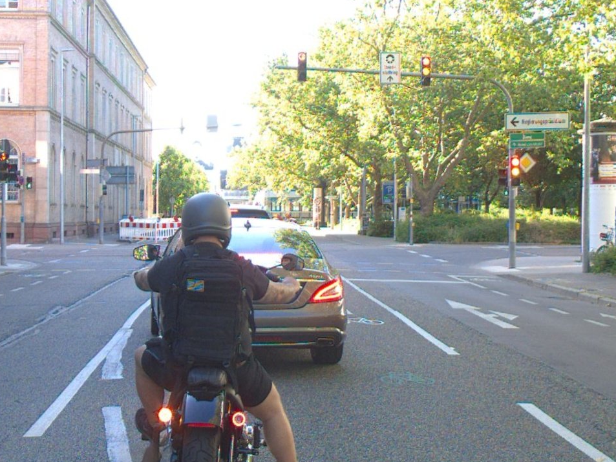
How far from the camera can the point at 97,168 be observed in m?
62.7

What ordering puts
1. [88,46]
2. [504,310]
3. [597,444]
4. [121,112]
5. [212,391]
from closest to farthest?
[212,391] → [597,444] → [504,310] → [88,46] → [121,112]

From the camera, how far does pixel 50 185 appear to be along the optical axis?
4798cm

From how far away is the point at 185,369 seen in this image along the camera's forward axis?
5.02 m

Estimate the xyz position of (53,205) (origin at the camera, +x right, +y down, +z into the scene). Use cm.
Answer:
(-1208, -114, 4902)

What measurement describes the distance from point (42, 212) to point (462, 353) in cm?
3857

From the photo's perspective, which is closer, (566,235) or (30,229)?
(30,229)

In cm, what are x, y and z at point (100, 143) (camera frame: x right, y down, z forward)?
(-1271, -515, 6337)

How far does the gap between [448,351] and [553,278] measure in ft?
45.5

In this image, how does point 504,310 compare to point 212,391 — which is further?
point 504,310

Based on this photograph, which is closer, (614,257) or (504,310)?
(504,310)

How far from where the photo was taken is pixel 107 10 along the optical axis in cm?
6351

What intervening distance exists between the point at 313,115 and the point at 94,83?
56.2 ft

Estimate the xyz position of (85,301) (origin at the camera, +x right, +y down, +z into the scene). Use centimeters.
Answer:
(-394, 119, 1835)

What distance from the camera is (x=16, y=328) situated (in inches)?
560

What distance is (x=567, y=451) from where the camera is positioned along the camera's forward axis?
695cm

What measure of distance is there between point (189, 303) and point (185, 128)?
47.4m

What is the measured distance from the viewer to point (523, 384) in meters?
9.55

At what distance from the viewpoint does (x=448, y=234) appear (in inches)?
2132

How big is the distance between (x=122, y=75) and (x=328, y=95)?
16.0m

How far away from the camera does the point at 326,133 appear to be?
70465 millimetres

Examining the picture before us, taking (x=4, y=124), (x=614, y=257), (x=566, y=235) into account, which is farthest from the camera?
(x=566, y=235)

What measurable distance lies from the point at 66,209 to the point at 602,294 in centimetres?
3687
